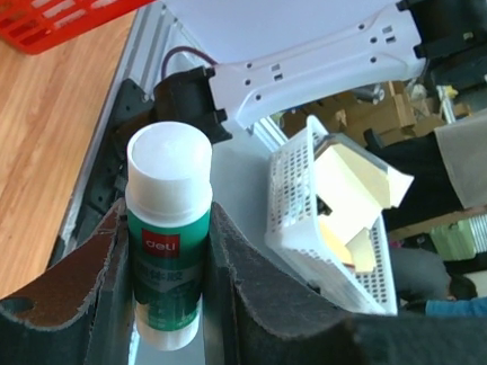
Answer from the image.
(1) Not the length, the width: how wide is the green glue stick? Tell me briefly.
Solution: Roughly 1.8 centimetres.
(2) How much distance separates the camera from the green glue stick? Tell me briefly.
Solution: It's 10.4 centimetres away.
